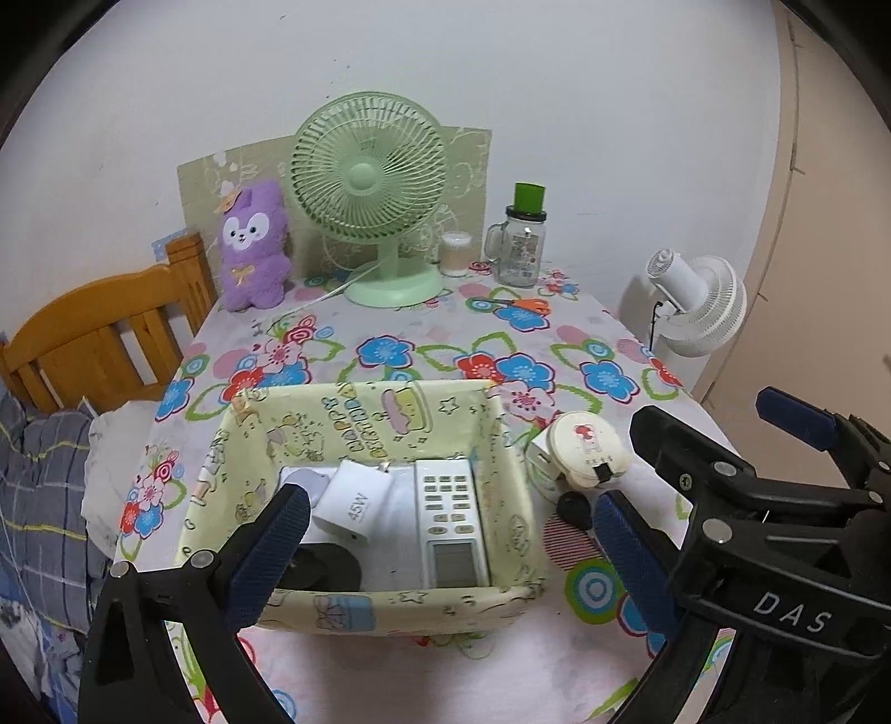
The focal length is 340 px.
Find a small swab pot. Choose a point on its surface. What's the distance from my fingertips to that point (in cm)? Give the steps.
Where the fingertips would meet: pixel (448, 478), depth ≈ 13.1 cm
Small swab pot: pixel (454, 254), depth ≈ 58.7 cm
Forward = object depth - fingertip depth = 58.7 - 13.1 = 45.6 cm
Right of the fingertips ≈ 1.1 cm
Down from the fingertips ≈ -27.8 cm
Total distance = √(forward² + right² + down²) = √(45.6² + 1.1² + (-27.8)²) = 53.4 cm
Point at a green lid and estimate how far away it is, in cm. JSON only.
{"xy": [529, 197], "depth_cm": 48.8}
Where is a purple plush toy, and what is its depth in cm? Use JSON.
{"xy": [253, 246], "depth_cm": 45.2}
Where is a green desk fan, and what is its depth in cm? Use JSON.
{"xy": [371, 206], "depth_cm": 37.4}
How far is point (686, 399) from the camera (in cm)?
38.3
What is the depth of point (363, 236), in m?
0.427
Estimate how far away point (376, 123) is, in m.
0.305
